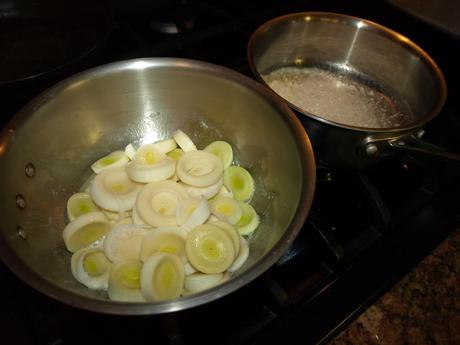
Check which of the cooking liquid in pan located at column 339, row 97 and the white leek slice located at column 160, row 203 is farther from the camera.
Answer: It's the cooking liquid in pan.
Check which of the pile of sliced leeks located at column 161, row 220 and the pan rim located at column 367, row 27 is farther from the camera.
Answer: It's the pan rim.
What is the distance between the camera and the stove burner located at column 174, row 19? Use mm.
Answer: Its depth is about 565 millimeters.
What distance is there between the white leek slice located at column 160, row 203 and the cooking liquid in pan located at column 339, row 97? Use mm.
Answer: roughly 210 millimeters
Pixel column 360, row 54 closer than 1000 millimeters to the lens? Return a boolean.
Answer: true
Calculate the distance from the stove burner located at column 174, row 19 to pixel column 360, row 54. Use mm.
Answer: 196 millimeters or so.
